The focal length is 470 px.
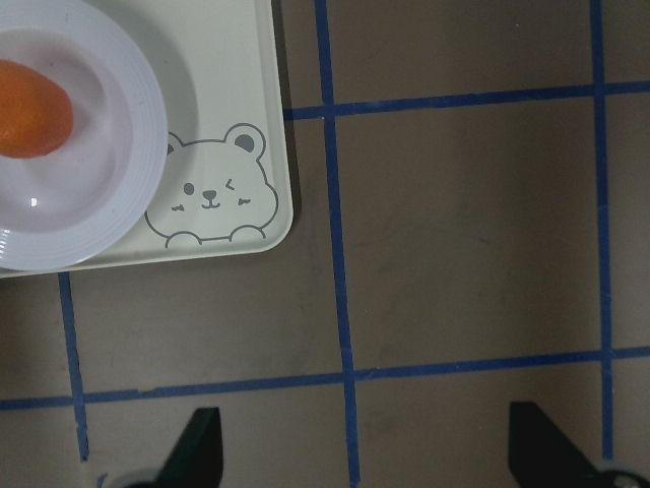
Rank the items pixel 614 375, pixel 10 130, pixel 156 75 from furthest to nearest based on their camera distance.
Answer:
pixel 614 375 → pixel 156 75 → pixel 10 130

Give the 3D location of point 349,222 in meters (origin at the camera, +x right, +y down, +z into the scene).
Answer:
(0.020, -0.019, 0.416)

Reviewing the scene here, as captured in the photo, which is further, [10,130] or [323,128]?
[323,128]

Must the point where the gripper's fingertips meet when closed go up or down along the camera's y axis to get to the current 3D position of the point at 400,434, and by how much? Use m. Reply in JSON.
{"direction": "down", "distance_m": 0.118}

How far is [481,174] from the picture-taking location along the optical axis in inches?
16.31

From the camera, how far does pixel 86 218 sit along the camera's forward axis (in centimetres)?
40.6

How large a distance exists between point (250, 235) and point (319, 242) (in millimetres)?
61

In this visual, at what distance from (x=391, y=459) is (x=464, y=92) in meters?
0.34

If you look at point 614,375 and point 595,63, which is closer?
point 595,63

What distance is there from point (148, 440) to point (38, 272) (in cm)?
17.7

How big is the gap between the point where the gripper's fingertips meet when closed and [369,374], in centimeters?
27.8

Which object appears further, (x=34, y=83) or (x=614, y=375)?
(x=614, y=375)

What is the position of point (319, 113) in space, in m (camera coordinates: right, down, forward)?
(-0.007, -0.112, 0.407)

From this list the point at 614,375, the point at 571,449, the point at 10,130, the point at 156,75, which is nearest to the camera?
the point at 571,449

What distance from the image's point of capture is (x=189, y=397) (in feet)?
1.40

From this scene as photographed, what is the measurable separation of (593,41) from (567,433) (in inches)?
13.90

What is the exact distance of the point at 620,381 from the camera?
43.5 cm

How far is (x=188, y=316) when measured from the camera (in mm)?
420

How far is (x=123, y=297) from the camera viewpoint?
41.7 cm

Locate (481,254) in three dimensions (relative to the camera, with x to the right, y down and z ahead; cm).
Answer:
(13.8, 0.9, 42.1)

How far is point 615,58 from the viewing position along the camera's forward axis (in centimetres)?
40.6

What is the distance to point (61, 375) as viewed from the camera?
1.370ft

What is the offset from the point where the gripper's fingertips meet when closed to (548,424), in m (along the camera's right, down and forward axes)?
(0.049, -0.009, -0.032)

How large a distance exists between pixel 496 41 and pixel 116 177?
13.55 inches

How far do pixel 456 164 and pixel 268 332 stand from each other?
223 mm

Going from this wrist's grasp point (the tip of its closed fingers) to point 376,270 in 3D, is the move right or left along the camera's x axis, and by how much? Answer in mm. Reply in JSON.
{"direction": "right", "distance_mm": 32}

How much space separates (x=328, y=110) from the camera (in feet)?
1.33
